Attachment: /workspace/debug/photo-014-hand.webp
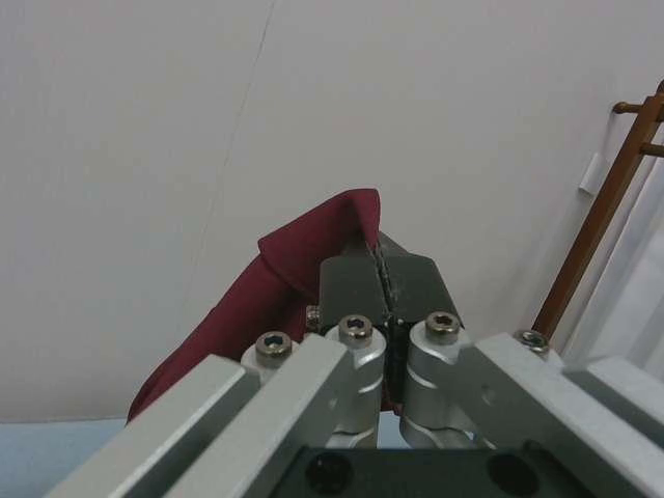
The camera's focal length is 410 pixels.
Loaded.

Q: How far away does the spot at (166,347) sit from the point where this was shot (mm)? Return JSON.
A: {"result_mm": 577}
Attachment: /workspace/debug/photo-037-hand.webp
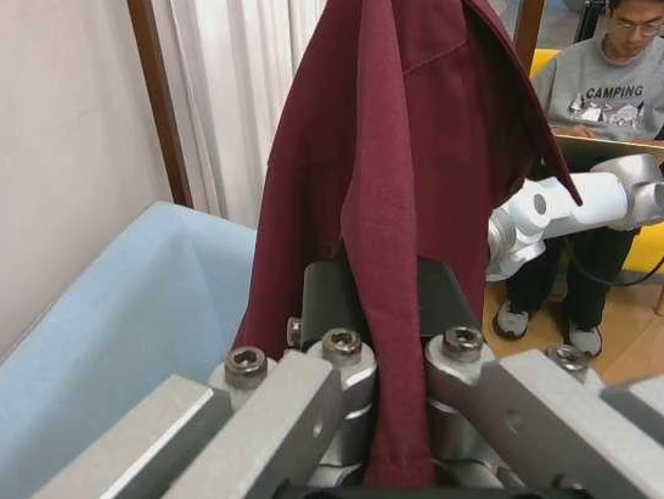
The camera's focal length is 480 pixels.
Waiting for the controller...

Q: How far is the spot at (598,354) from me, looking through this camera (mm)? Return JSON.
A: {"result_mm": 1817}
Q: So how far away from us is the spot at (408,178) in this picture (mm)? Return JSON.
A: {"result_mm": 153}
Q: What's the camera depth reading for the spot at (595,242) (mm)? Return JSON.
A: {"result_mm": 1675}
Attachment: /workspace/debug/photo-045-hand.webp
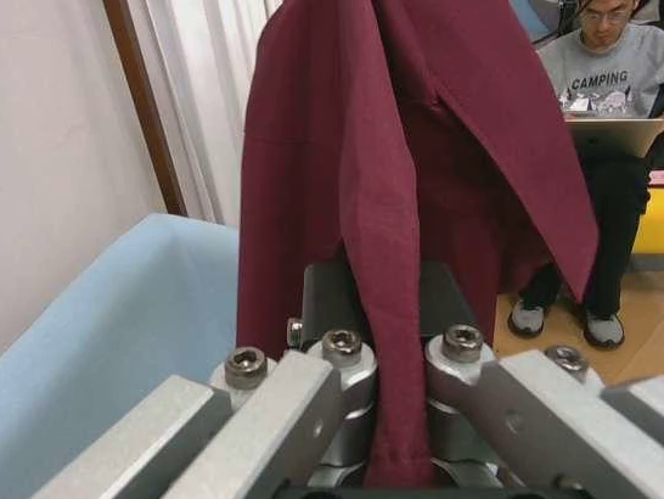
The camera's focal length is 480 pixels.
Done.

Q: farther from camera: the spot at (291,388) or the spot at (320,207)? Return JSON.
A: {"result": "spot at (320,207)"}
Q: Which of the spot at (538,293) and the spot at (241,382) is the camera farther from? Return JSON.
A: {"result": "spot at (538,293)"}
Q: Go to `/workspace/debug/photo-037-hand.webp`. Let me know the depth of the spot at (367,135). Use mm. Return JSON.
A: {"result_mm": 157}
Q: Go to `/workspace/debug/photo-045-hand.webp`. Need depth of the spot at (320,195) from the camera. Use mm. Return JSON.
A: {"result_mm": 217}
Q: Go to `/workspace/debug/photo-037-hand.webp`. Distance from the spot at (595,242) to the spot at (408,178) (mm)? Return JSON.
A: {"result_mm": 1766}
